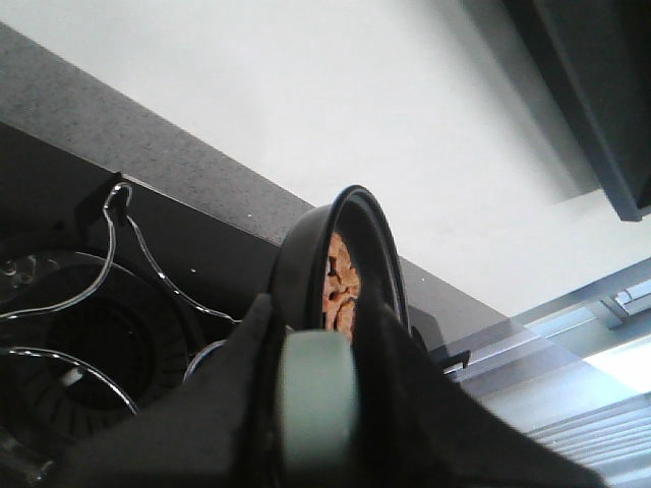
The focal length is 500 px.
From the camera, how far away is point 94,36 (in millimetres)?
416

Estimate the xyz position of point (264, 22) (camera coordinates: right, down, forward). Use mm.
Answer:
(-53, -170, 430)

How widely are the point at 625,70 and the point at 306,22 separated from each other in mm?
331

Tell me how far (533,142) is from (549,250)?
0.352 m

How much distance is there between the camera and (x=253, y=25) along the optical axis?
43.1 centimetres

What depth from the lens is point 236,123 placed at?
0.525m

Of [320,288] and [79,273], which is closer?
[320,288]

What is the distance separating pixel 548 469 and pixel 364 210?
0.635 feet

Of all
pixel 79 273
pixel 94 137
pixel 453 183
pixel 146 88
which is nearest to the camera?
pixel 79 273

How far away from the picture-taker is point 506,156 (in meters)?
0.653

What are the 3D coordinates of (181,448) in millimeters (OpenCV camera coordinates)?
(-18, 28, 61)

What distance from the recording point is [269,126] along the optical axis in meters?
0.535

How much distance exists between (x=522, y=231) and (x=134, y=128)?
0.637m

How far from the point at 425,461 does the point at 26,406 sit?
24.4 cm

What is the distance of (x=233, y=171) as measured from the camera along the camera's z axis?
1.843ft

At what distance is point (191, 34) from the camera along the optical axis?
428 mm

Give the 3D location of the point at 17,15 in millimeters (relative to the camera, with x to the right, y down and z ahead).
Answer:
(-242, -161, 393)

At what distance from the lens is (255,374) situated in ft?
0.282

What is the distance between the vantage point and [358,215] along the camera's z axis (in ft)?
0.818

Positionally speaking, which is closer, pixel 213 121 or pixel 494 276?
pixel 213 121

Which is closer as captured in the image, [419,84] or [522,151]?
[419,84]

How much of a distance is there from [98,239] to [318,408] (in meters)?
0.296

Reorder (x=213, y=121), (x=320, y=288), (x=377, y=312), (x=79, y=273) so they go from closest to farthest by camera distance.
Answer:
(x=377, y=312), (x=320, y=288), (x=79, y=273), (x=213, y=121)
